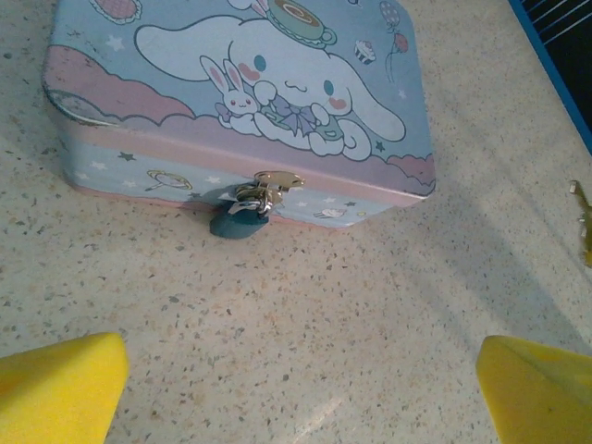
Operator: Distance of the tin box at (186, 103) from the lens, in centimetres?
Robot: The tin box at (186, 103) sits about 13.0cm away.
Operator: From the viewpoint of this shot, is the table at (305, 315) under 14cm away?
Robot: No.
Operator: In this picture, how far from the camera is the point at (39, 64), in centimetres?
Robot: Depth: 18.0cm.
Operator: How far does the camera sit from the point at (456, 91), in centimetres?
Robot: Looks like 36.9cm.
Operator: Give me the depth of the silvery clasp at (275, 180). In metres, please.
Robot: Roughly 0.155m from the viewpoint.
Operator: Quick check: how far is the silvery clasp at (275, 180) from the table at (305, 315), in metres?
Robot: Looks like 0.095m.
